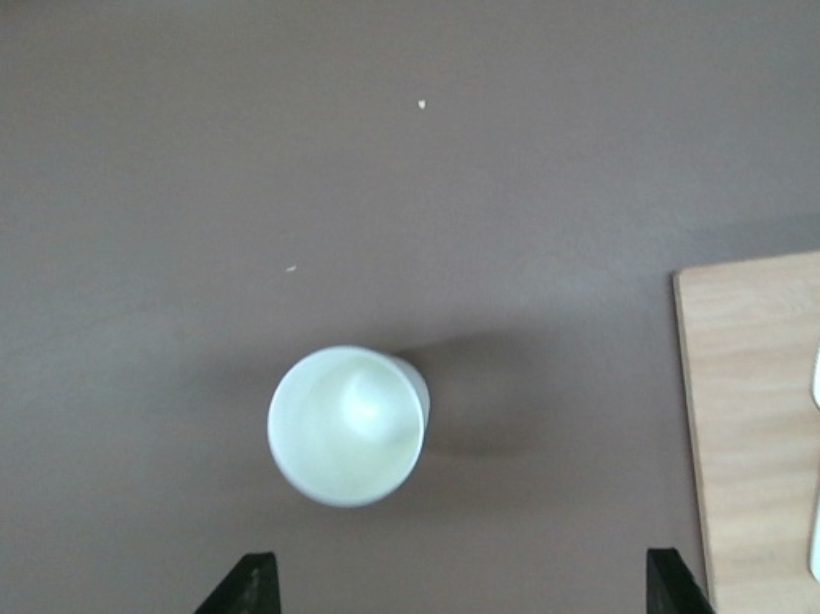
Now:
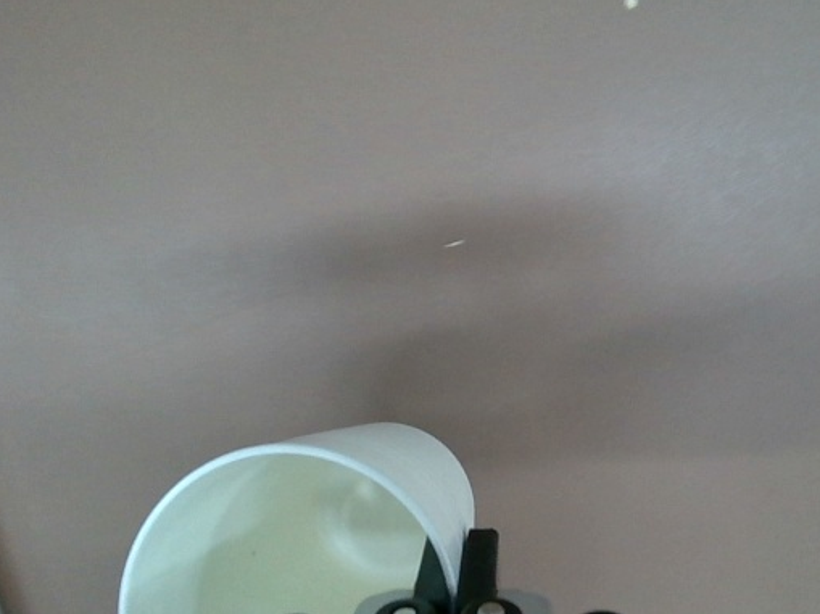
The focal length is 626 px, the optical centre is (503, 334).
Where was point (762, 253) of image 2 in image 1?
[517, 283]
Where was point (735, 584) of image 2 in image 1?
[505, 544]
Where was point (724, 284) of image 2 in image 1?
[490, 305]
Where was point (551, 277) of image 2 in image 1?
[364, 297]
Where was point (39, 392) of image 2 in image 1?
out of view
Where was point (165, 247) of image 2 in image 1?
[64, 265]
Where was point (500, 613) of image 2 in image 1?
on the gripper
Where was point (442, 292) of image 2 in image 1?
[282, 306]
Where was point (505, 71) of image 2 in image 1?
[334, 147]
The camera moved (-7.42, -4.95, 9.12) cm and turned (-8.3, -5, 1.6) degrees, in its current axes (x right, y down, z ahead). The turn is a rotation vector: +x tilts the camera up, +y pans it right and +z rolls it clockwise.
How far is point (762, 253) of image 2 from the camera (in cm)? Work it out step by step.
Same point in image 1: (517, 283)
Lens distortion: small
With the camera's turn undone = (517, 283) rotated by (8.3, 5, -1.6) degrees = (570, 188)
Shift in x = 570 - 762 = -192 px
Pixels from centre = 570 - 503 = 67 px
Depth = (focal length × move right - pixels from centre × move ahead) / shift = (626 × (-7.42) - 67 × 9.12) / (-192) = (-4644.92 - 611.04) / (-192) = -5255.96 / (-192) = 27.4 cm
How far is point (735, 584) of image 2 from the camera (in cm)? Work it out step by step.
Same point in image 1: (505, 544)
Lens distortion: small
With the camera's turn undone = (505, 544) rotated by (8.3, 5, -1.6) degrees = (563, 447)
Shift in x = 563 - 735 = -172 px
Pixels from centre = 563 - 503 = 60 px
Depth = (focal length × move right - pixels from centre × move ahead) / shift = (626 × (-7.42) - 60 × 9.12) / (-172) = (-4644.92 - 547.2) / (-172) = -5192.12 / (-172) = 30.2 cm
